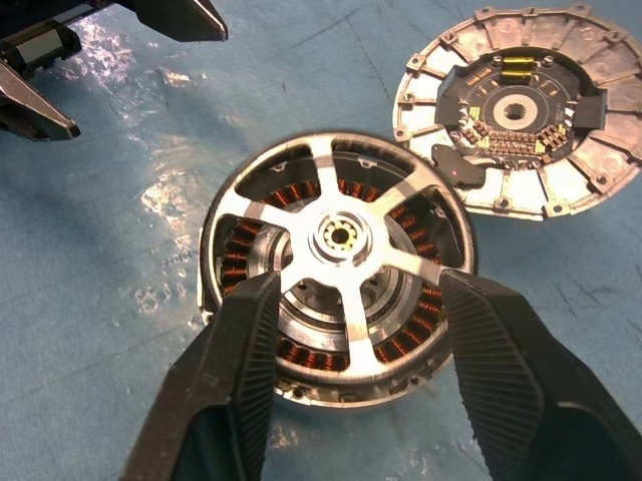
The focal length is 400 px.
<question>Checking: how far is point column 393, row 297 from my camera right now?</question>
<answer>Its depth is about 0.126m.</answer>
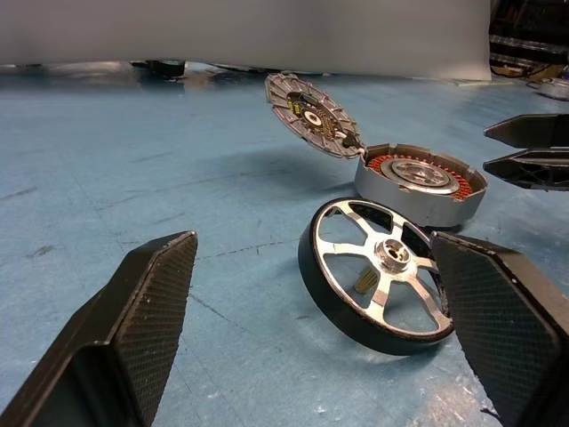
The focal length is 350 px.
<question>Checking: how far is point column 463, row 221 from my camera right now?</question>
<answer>Its depth is about 0.244m.</answer>
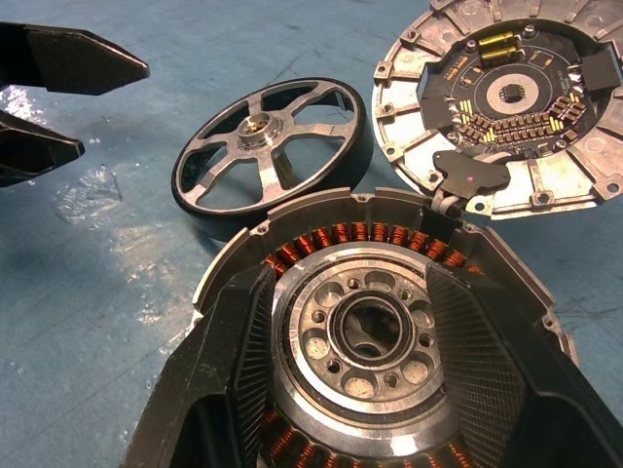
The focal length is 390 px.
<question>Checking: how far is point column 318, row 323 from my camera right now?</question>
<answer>Its depth is about 0.107m.</answer>
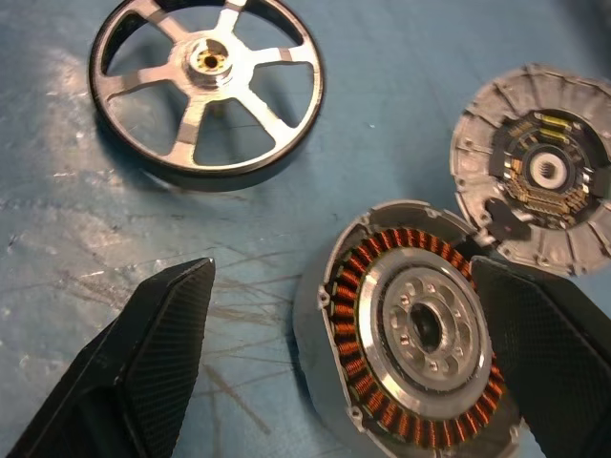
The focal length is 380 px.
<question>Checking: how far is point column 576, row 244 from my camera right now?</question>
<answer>Its depth is about 0.164m.</answer>
